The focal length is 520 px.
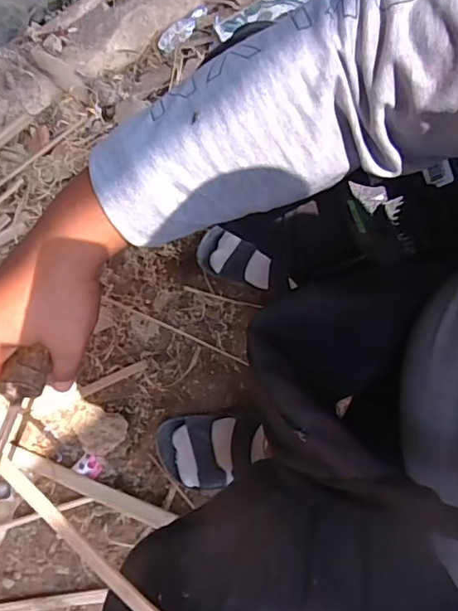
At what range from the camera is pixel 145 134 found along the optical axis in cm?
32.4

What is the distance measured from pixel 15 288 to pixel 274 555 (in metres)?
0.273

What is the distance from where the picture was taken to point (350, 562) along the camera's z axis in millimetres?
394

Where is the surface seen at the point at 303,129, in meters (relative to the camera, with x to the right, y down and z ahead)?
(0.046, -0.109, 0.310)

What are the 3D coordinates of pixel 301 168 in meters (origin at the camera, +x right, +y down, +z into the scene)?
(0.047, -0.090, 0.329)

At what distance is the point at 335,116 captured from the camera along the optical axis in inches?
12.24

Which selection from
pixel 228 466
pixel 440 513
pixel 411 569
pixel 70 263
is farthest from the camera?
pixel 228 466

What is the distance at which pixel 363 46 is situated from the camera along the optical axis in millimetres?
288

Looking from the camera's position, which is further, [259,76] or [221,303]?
[221,303]

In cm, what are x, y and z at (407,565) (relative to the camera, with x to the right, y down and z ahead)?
(13.0, 18.7, 39.2)

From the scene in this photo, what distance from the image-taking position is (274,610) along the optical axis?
1.248ft

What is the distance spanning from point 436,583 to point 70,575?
54.4 cm

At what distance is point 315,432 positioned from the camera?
13.55 inches

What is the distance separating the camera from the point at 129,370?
779mm

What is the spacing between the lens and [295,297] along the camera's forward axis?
0.377 metres

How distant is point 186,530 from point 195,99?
33.6cm

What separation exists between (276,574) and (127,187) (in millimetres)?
296

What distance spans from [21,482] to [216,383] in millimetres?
432

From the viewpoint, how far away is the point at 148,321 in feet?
2.588

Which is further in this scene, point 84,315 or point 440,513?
point 84,315

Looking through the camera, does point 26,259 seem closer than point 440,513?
No

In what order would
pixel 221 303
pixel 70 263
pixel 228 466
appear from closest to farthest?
pixel 70 263, pixel 228 466, pixel 221 303

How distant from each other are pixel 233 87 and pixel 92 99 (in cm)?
58.2
